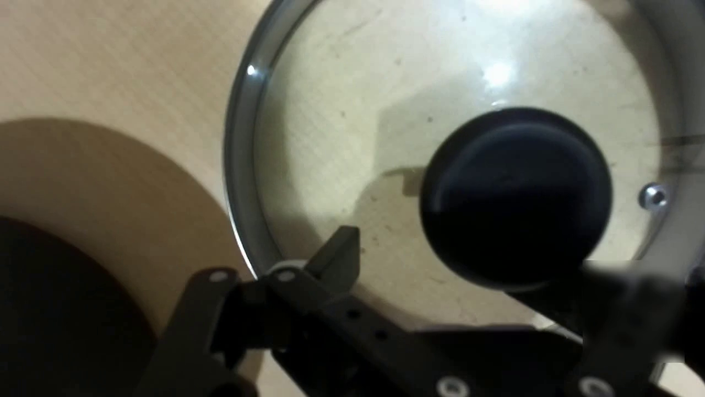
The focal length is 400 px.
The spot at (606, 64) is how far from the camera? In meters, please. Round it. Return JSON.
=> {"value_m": 0.19}
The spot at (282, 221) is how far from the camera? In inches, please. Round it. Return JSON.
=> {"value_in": 8}
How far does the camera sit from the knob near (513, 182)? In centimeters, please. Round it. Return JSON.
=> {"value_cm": 12}
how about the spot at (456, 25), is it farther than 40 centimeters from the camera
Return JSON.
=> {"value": false}
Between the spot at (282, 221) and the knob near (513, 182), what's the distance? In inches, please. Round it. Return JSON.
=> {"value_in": 5}
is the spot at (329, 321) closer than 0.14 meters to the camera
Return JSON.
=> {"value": true}
